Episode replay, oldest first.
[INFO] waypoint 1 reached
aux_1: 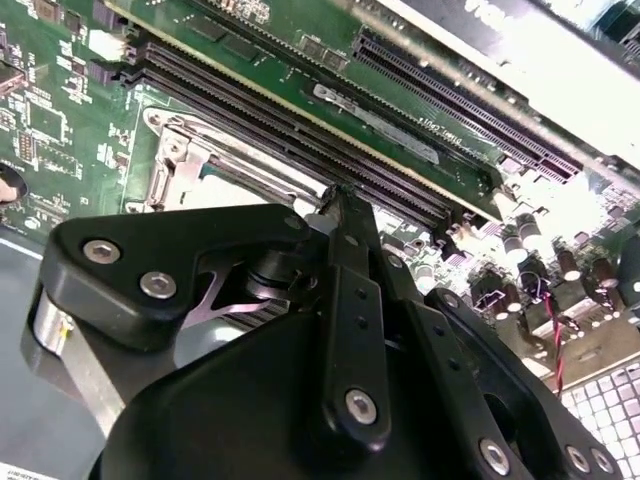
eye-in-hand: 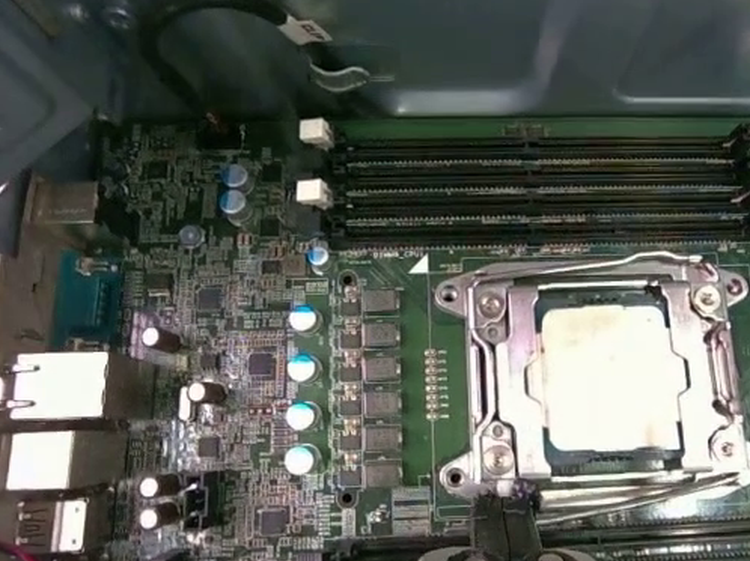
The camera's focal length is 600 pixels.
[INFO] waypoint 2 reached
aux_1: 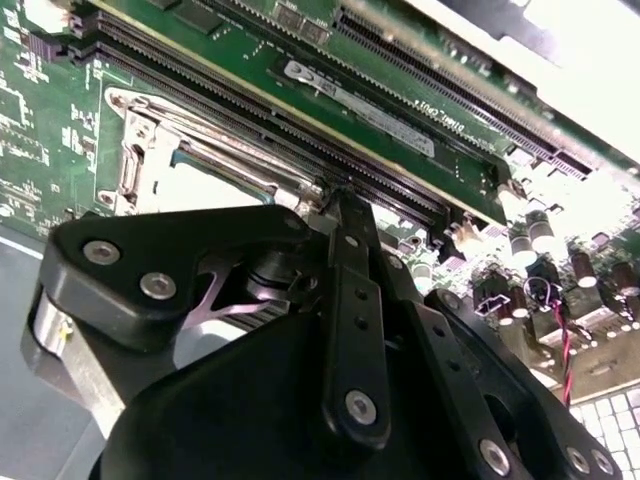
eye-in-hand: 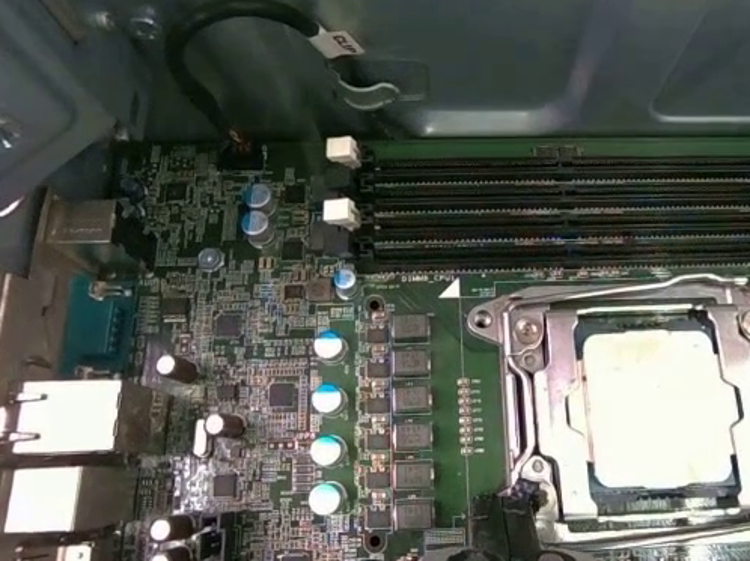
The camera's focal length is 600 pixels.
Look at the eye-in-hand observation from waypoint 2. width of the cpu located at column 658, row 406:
2in.
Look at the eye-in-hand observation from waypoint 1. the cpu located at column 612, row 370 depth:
7in.
